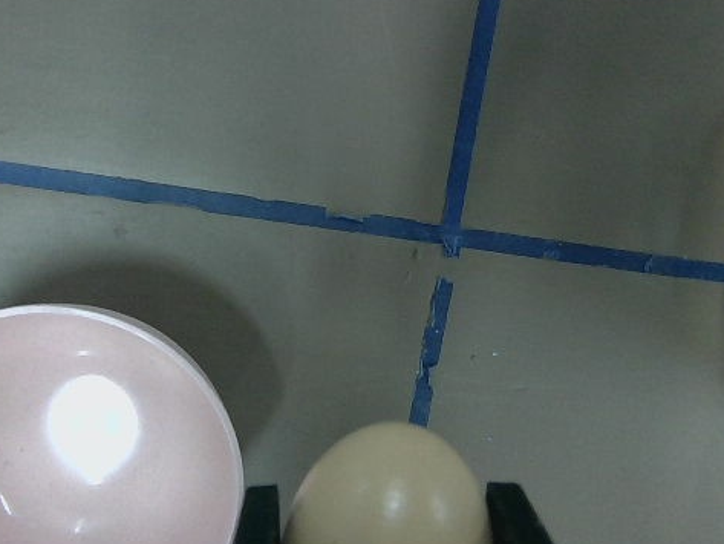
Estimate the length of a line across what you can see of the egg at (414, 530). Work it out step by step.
Actual span ≈ 4.1 cm
Endpoints: (285, 530), (489, 530)
Span in the image = 489 − 285 = 204 px
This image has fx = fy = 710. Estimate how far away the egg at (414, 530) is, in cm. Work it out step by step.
Distance = focal length × actual span / span in the image = 710 × 4.1 / 204 = 14.3 cm
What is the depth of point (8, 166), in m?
0.323
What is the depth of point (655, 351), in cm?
36.7
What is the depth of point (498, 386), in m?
0.363
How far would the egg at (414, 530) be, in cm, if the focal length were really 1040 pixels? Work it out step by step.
Distance = focal length × actual span / span in the image = 1040 × 4.1 / 204 = 20.9 cm
